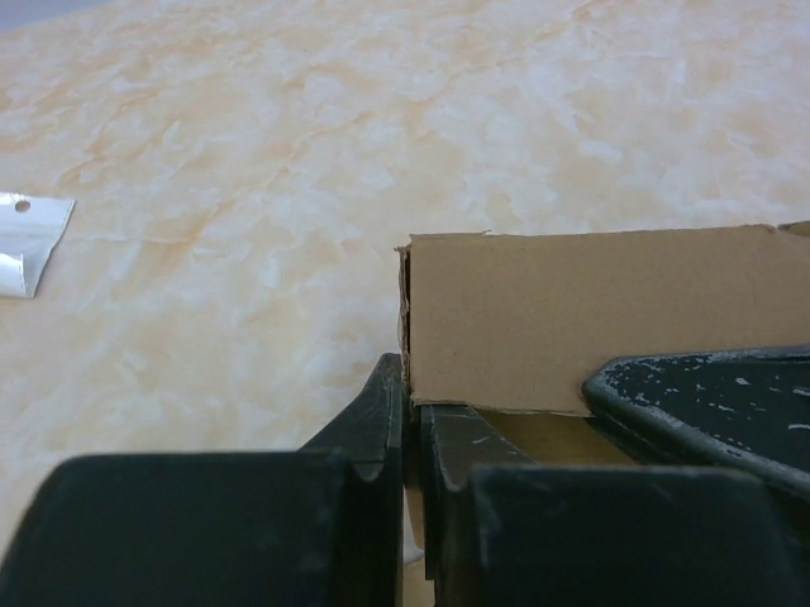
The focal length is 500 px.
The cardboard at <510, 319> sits 4 cm from the gripper's fingertips.
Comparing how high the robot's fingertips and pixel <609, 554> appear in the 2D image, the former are higher.
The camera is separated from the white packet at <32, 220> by 28 cm.
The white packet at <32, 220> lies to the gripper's left.
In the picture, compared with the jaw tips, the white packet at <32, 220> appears higher.
